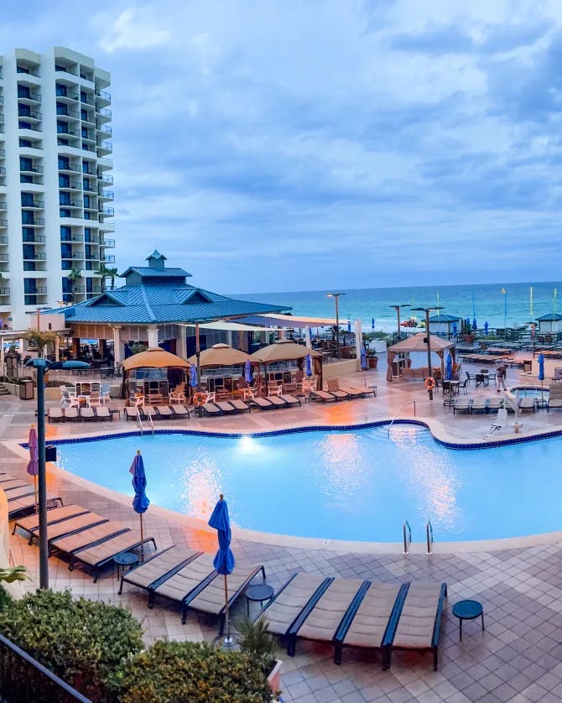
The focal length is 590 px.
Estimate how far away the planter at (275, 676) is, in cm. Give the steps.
Endpoints: (276, 660), (275, 693)
True size ≈ 29.5 cm
Size in the image = √((276 − 275)² + (693 − 660)²) = 33 px
Depth = focal length × true size / size in the image = 590 × 29.5 / 33 = 527.4 cm
